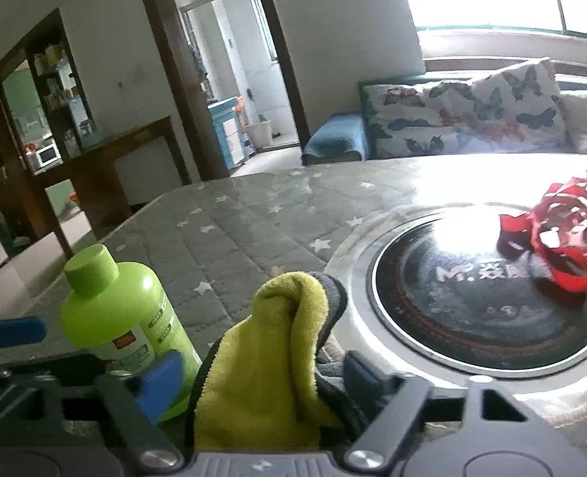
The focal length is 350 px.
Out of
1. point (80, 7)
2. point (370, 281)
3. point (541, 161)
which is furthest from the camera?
point (80, 7)

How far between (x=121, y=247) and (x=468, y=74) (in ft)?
6.144

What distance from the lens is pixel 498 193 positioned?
0.395 meters

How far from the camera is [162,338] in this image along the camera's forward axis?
0.588ft

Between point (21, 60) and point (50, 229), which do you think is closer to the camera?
point (21, 60)

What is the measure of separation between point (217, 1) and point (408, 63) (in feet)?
9.894

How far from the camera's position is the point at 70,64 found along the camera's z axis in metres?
2.131

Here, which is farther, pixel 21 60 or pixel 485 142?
pixel 21 60

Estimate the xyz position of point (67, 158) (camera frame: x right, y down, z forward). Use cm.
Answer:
(-147.4, -57.3, 195.0)

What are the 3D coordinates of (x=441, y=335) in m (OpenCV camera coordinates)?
(0.105, 0.066, 0.225)

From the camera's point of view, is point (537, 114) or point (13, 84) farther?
point (13, 84)

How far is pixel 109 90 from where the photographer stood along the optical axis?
86.90 inches

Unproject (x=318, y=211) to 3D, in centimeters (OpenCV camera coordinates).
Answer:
(3.1, -3.5, 44.8)

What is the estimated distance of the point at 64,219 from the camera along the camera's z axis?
3459 millimetres

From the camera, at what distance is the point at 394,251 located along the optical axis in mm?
332

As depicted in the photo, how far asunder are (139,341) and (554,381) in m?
0.249

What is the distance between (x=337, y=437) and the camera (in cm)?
14.8

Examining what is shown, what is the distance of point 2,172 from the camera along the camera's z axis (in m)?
2.990

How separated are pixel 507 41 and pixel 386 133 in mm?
1503

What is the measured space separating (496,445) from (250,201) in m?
0.498

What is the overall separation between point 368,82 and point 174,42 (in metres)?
1.308

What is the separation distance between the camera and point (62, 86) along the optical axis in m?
2.468

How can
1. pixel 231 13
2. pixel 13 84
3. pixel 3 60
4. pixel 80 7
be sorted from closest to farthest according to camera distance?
1. pixel 80 7
2. pixel 3 60
3. pixel 13 84
4. pixel 231 13
